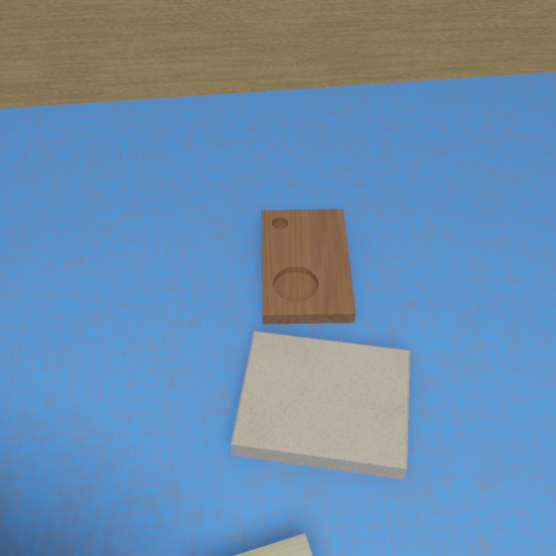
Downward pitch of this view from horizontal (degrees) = 51
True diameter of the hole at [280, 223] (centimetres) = 0.9
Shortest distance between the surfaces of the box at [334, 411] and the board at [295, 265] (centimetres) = 1.2
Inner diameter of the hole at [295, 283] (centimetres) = 2.3
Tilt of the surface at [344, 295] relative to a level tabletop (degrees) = 0
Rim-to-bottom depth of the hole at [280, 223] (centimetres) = 0.4
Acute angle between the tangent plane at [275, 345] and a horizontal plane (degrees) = 0
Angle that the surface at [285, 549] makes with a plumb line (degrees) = 90
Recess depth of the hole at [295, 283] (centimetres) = 0.5
